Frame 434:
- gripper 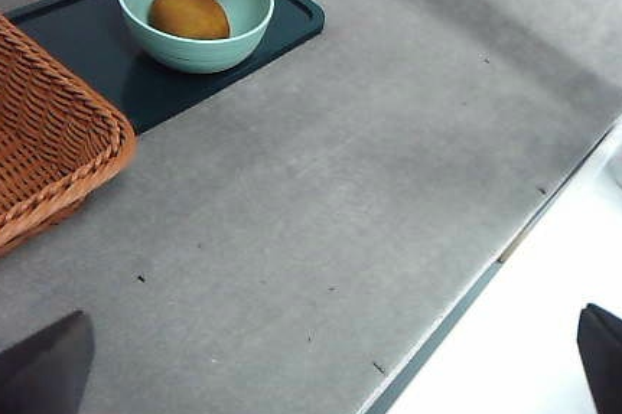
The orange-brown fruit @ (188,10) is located 44.3 cm from the end effector's fingertips.
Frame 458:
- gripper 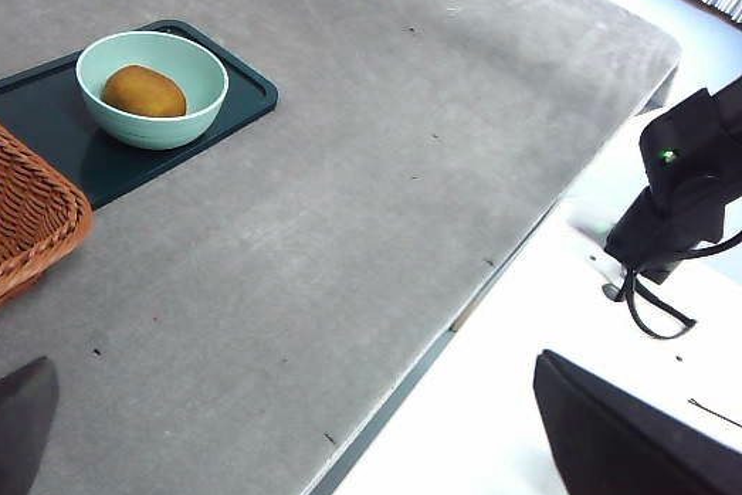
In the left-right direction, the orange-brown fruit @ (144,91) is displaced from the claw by 12.8 cm left.
